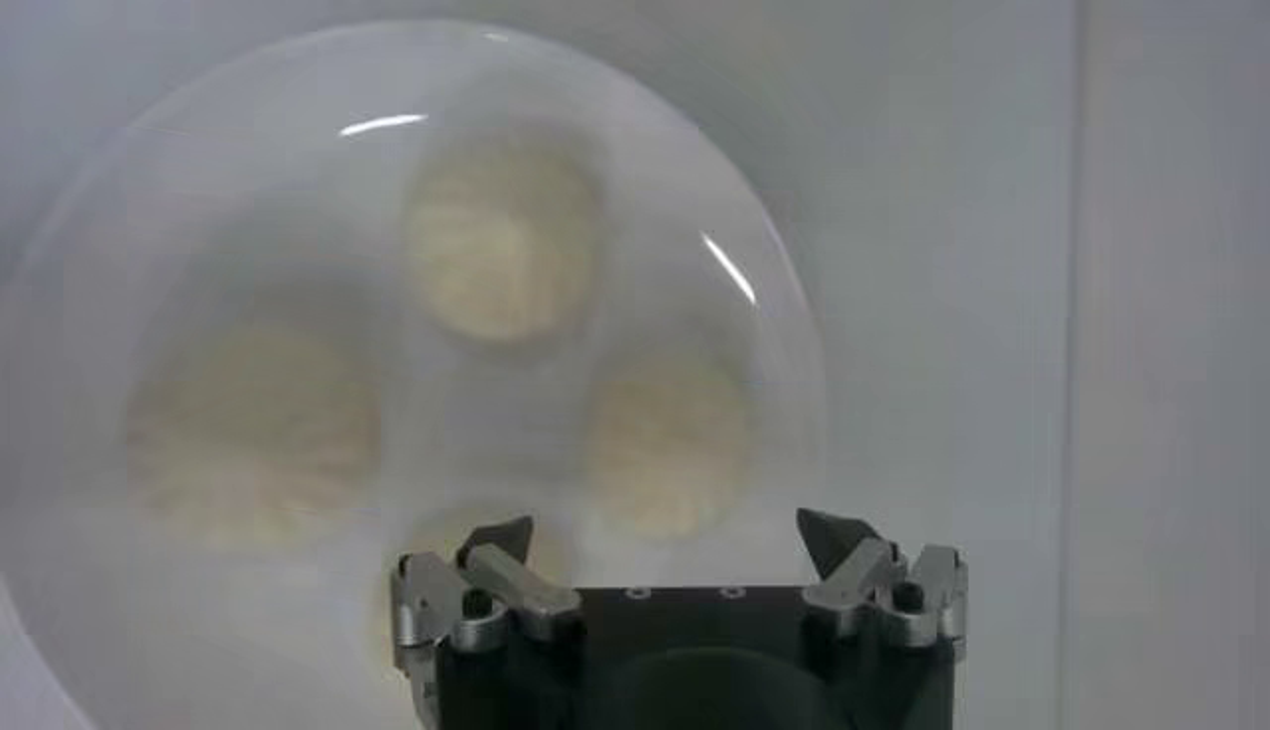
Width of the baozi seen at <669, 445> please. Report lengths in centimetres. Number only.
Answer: 7.9
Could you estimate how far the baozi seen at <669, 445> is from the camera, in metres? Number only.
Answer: 0.302
